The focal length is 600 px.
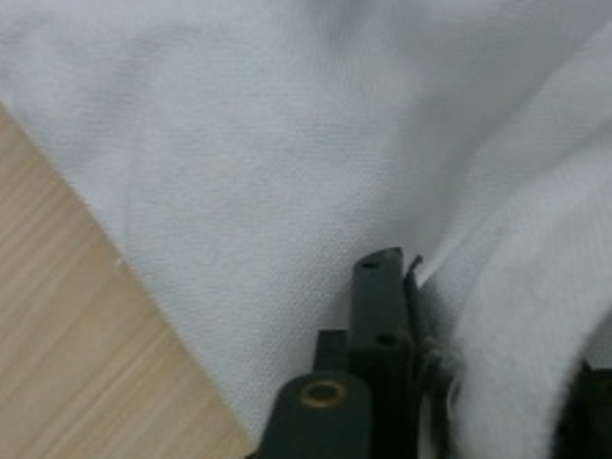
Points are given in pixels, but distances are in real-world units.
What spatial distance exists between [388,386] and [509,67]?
0.07 meters

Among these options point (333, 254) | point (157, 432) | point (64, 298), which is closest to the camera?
point (333, 254)

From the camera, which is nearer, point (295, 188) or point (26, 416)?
point (295, 188)

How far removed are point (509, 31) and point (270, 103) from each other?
0.172 ft

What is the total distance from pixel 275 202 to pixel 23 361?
10.3 cm

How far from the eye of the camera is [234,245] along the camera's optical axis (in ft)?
0.40

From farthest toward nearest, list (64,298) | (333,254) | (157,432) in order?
1. (64,298)
2. (157,432)
3. (333,254)

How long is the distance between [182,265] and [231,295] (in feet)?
0.05

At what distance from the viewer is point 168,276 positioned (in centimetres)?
12.7

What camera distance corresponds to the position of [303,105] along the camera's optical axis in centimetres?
13.0

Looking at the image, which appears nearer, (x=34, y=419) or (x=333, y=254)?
(x=333, y=254)

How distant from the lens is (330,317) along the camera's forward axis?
11.7cm

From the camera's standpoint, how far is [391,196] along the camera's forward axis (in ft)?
0.40

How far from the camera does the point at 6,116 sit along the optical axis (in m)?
0.25

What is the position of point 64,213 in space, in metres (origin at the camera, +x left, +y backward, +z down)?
(0.077, -0.205, -0.005)

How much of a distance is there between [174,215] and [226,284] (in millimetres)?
21

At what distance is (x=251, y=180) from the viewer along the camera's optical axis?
12.7 centimetres

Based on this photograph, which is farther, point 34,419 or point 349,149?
point 34,419

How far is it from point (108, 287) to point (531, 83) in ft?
0.42

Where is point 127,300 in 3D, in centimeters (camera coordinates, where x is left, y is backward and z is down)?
(4.9, -17.4, 2.0)

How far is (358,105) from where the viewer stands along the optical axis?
0.412ft

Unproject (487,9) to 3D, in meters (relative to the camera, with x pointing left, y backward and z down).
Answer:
(-0.035, -0.114, -0.043)

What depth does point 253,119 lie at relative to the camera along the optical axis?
0.439 feet
